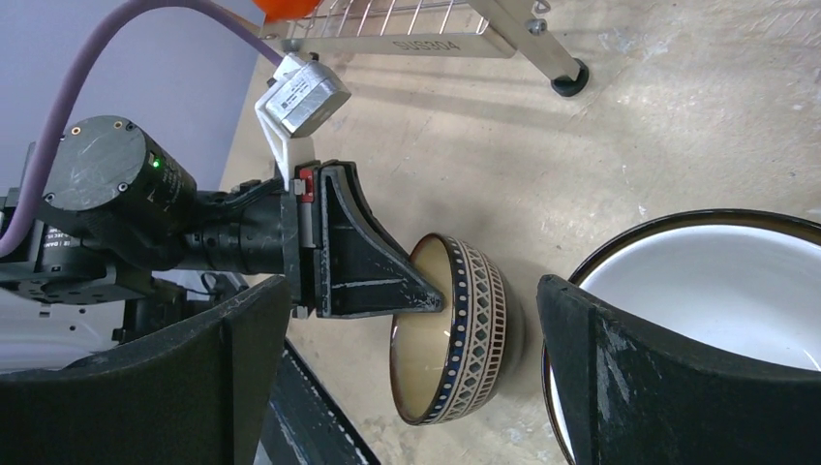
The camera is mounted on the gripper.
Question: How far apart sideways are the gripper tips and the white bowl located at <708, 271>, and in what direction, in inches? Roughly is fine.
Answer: right by 4

